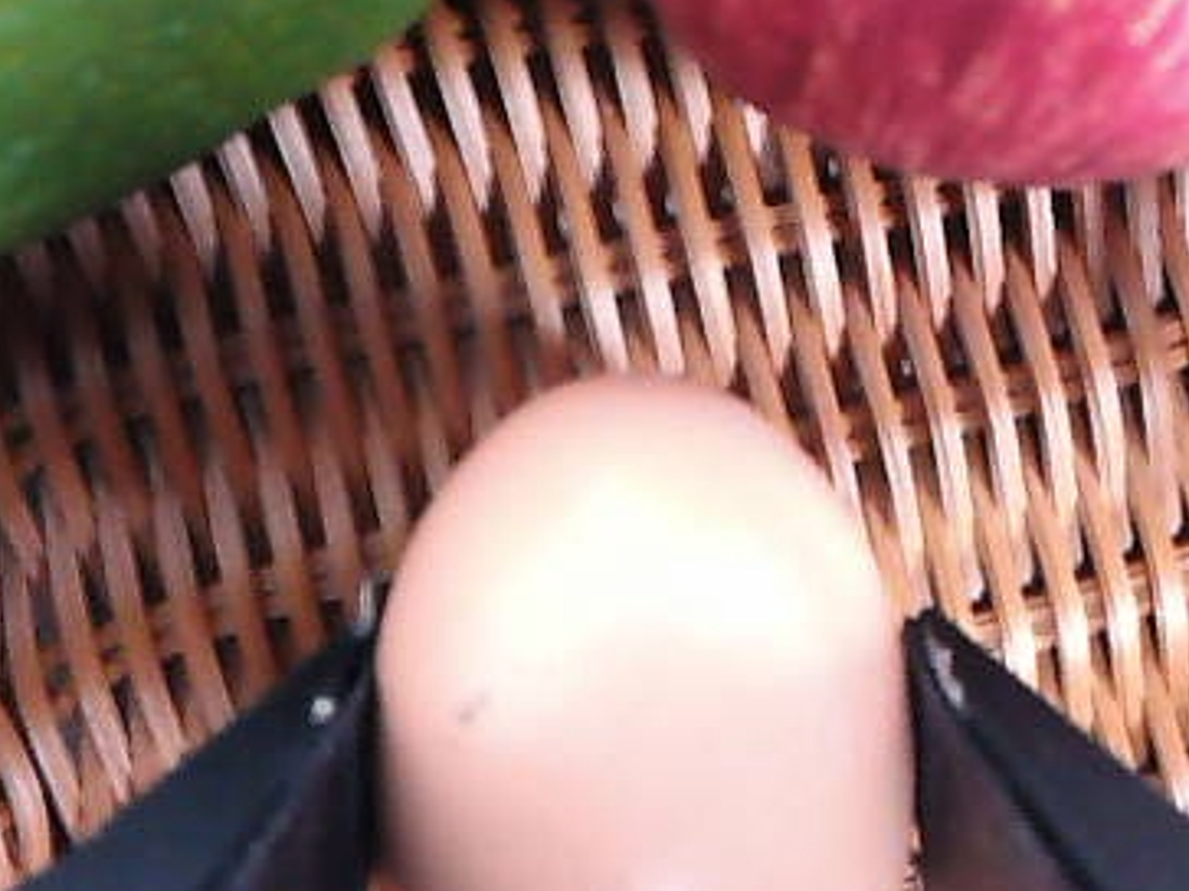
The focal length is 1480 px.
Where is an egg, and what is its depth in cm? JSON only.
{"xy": [640, 686], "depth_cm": 9.9}
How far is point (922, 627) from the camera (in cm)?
12.2
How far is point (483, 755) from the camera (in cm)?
10.0
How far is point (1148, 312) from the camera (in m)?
0.143
